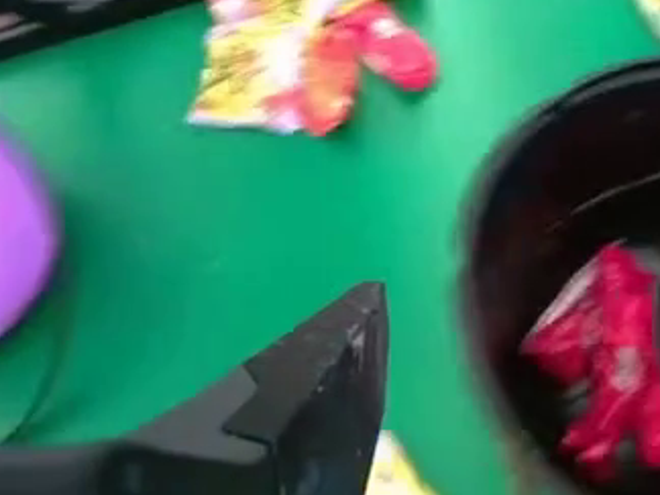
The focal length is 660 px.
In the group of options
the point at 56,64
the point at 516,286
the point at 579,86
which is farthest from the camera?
the point at 56,64

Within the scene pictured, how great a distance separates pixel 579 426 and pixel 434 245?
12.6cm

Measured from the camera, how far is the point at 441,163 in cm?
39.2

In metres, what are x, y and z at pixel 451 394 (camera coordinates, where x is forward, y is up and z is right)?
(0.334, -0.074, 0.062)

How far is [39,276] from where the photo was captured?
413 mm

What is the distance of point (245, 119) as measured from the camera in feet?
1.450

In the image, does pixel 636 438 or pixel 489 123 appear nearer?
pixel 636 438

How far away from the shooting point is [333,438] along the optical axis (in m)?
0.078

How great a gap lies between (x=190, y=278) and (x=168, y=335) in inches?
1.37

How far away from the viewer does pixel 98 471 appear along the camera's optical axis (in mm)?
40

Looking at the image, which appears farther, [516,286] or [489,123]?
[489,123]

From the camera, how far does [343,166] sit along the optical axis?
412 mm

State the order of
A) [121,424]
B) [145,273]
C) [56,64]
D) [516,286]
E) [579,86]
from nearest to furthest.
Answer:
[579,86], [516,286], [121,424], [145,273], [56,64]

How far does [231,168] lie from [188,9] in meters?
0.155

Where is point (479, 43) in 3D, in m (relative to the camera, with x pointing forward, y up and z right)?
(0.422, 0.136, 0.100)

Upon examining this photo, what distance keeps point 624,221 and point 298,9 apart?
26.9 centimetres

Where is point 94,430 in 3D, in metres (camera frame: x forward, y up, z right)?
(0.386, -0.097, -0.122)

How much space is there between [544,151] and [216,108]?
264mm

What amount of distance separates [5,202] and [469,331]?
279 millimetres

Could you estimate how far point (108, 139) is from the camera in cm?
47.7

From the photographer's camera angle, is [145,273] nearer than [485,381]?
No

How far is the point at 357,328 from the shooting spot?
87mm

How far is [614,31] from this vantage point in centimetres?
39.6
